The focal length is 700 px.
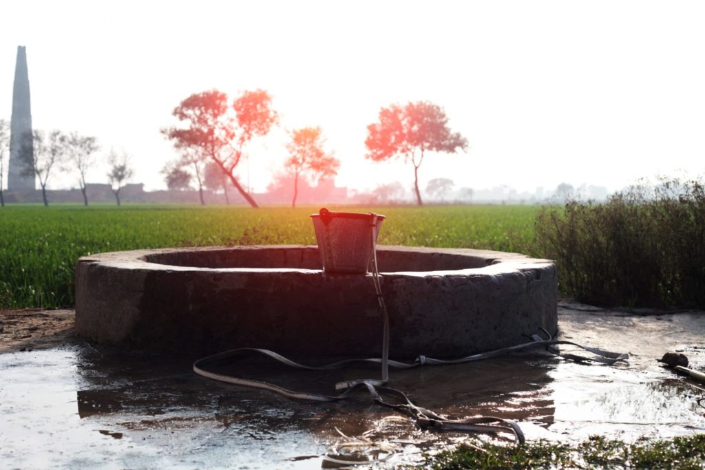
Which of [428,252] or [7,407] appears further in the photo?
[428,252]

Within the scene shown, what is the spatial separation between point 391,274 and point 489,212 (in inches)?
1318

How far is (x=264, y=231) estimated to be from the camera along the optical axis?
1736 centimetres

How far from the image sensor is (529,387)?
4129 mm

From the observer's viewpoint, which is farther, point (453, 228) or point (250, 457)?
point (453, 228)

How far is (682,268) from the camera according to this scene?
7.60 metres

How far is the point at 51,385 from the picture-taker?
408 centimetres

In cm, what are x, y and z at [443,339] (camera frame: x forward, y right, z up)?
(497, 65, -75)

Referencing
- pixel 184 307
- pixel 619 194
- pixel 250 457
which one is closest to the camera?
pixel 250 457

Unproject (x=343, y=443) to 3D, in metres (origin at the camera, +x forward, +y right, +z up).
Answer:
(3.01, -0.04, -0.90)

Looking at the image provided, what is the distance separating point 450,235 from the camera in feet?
52.7

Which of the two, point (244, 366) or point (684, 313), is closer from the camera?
point (244, 366)

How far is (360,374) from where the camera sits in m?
4.47

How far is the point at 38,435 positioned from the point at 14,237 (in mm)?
14252

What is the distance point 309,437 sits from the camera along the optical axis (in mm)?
3115

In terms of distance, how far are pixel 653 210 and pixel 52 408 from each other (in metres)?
6.76

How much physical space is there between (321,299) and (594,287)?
441 centimetres

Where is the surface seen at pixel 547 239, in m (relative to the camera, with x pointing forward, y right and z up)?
(9.16, 2.57, -0.05)

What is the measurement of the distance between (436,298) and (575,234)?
13.4 ft

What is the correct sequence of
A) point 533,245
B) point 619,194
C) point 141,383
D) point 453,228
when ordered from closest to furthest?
point 141,383, point 619,194, point 533,245, point 453,228

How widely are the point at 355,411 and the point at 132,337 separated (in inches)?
87.8

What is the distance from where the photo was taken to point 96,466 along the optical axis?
2.69 metres

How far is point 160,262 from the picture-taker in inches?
273
